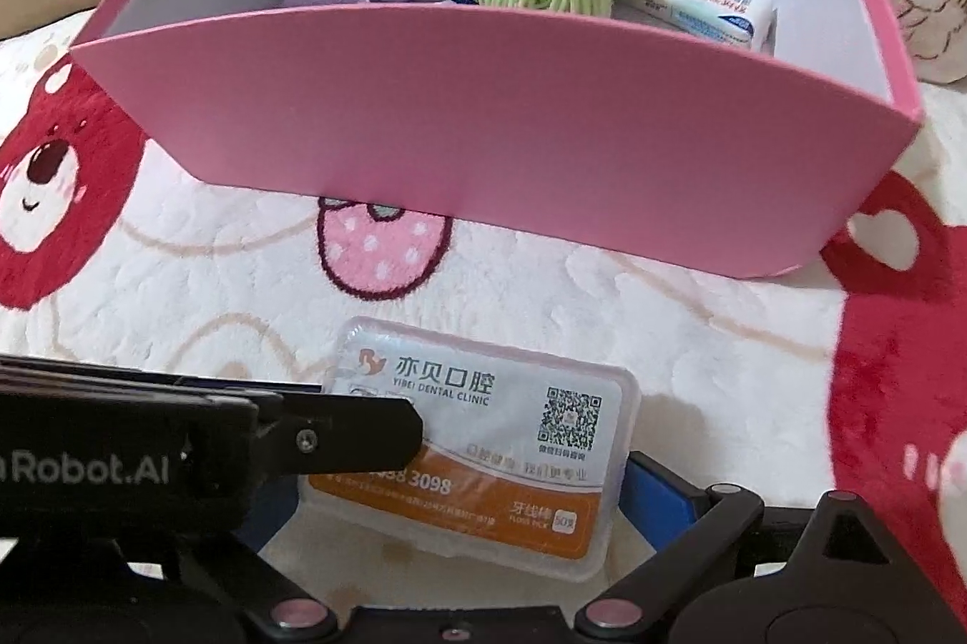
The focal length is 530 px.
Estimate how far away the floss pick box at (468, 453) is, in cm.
13.2
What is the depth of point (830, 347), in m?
0.16
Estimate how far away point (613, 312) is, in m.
0.18
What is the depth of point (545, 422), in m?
0.12
